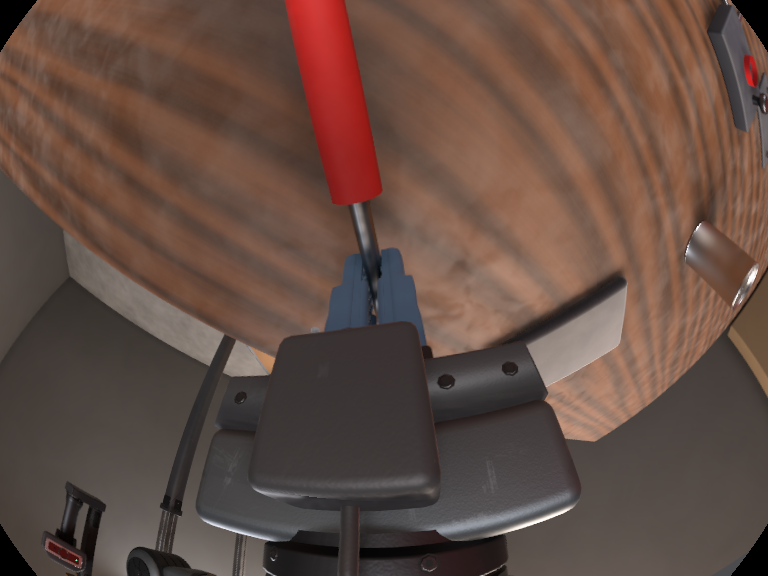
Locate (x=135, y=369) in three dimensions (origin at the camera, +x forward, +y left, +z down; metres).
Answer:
(1.134, 1.548, 0.508)

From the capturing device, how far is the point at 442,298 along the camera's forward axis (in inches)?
8.57

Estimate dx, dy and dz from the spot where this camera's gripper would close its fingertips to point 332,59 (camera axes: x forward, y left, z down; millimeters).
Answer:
(-84, 14, -74)

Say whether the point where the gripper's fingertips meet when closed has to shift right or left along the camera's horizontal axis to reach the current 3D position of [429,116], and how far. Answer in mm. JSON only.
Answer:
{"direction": "right", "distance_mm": 31}

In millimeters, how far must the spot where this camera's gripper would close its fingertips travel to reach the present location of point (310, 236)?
57

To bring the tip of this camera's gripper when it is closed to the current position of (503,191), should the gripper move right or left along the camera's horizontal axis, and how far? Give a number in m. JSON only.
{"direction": "right", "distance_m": 0.085}

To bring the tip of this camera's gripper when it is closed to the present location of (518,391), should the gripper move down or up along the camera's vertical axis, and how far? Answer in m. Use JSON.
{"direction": "down", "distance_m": 0.036}

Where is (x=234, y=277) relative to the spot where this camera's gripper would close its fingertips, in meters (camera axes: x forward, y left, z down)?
(0.040, 0.117, 0.001)

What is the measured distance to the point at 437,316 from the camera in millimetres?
230

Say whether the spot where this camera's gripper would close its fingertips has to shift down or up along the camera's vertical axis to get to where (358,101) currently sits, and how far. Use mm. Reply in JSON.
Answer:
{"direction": "up", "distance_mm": 63}

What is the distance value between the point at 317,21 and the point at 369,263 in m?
0.114

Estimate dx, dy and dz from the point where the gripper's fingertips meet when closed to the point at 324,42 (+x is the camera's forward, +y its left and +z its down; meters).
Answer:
(-0.089, 0.017, -0.080)

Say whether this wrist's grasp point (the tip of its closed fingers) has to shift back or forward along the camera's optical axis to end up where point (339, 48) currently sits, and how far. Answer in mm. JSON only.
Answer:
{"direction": "back", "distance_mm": 86}

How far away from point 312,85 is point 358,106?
20 millimetres

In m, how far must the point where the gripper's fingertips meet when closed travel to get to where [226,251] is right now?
0.120

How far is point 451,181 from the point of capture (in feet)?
0.525

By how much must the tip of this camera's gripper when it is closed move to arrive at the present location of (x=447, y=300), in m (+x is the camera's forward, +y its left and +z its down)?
(0.061, -0.057, 0.020)

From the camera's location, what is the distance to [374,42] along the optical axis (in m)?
0.107

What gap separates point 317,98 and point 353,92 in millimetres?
14

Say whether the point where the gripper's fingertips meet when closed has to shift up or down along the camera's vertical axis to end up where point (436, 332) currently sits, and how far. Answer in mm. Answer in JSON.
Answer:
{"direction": "down", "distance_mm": 50}
